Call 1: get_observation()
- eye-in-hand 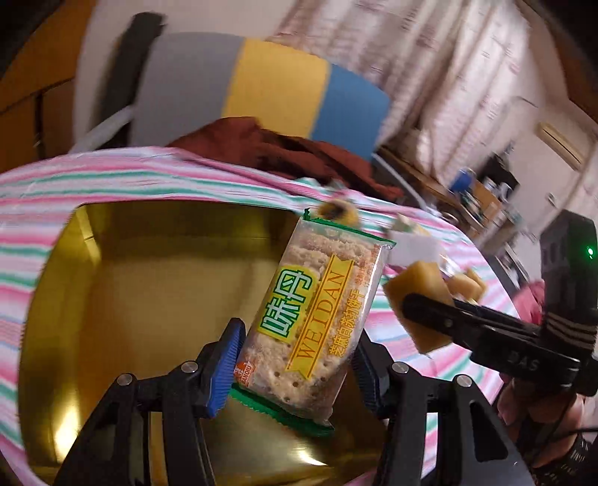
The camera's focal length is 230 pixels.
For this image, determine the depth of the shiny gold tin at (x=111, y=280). Depth: 18.2cm.
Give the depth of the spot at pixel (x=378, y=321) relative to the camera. 26.7cm or so.
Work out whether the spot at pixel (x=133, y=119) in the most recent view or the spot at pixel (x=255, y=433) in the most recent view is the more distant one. Probably the spot at pixel (x=133, y=119) in the most recent view.
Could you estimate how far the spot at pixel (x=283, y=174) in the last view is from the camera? Somewhere near 52.7cm.
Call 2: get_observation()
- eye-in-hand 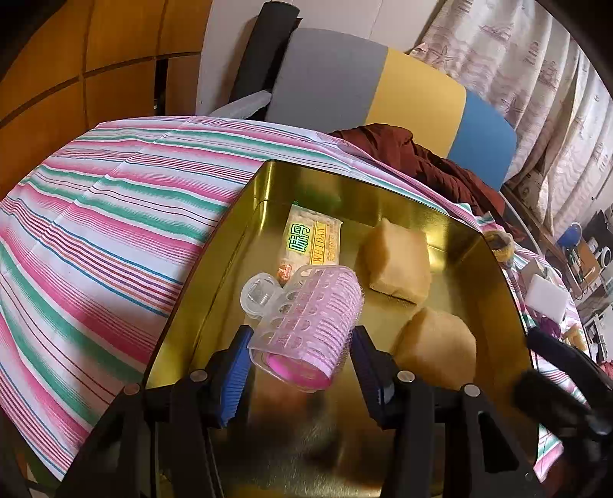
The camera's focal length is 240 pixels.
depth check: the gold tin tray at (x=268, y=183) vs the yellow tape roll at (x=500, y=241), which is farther The yellow tape roll, it's more distant.
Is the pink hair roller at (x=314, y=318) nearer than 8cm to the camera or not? no
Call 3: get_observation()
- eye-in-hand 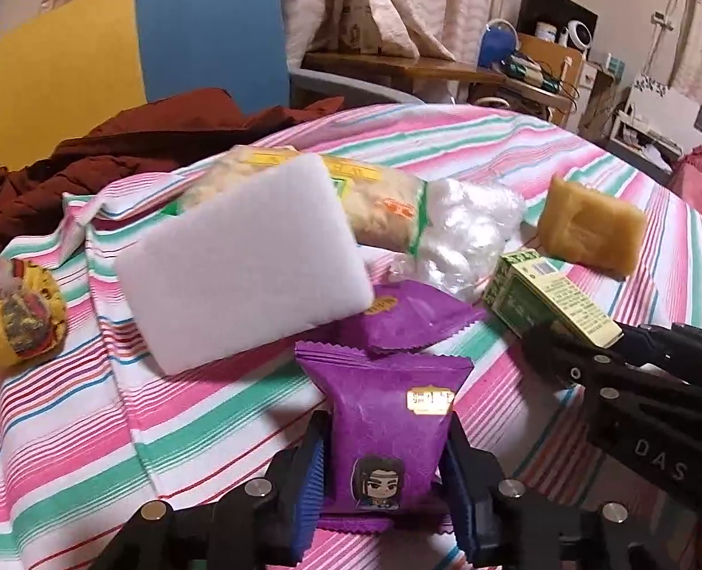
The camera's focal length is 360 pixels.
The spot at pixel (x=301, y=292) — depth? 11.4cm, roughly.
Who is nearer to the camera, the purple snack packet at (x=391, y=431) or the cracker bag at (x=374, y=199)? the purple snack packet
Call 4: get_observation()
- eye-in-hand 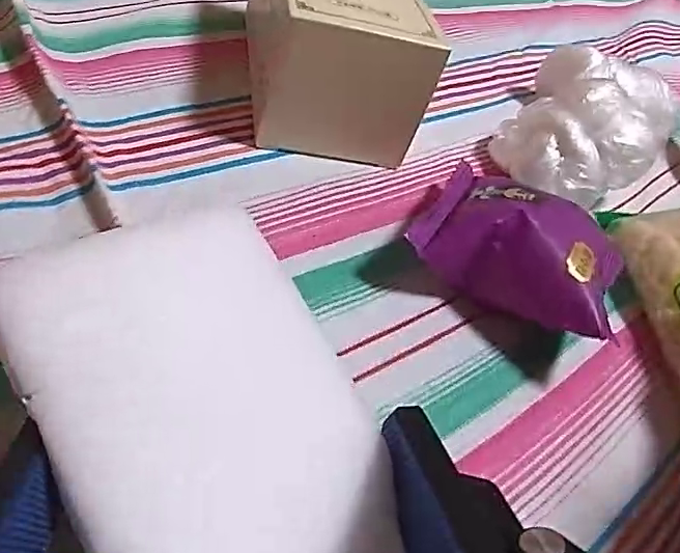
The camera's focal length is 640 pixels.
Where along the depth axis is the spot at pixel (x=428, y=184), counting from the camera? 21.4cm.
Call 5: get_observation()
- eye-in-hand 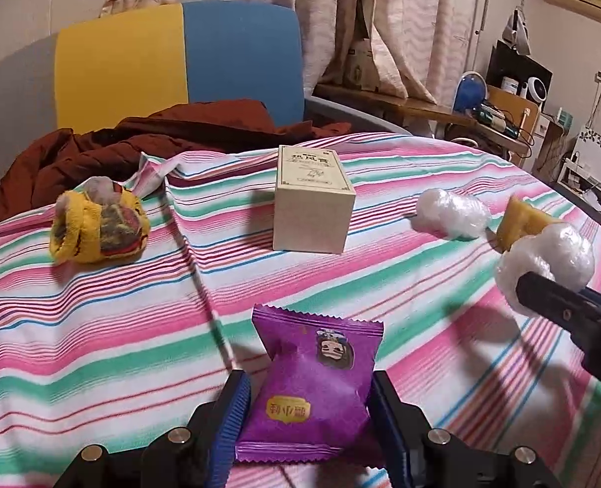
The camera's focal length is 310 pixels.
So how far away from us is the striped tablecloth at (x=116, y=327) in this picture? I'd estimate 14.4cm.
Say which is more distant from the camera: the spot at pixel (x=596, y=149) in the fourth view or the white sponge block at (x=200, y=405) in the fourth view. The spot at pixel (x=596, y=149) in the fourth view is the farther one.
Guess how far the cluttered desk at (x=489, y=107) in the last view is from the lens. About 150.4cm from the camera.
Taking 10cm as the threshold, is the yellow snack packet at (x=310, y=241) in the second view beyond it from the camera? yes
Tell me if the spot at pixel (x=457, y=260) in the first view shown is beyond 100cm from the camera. no
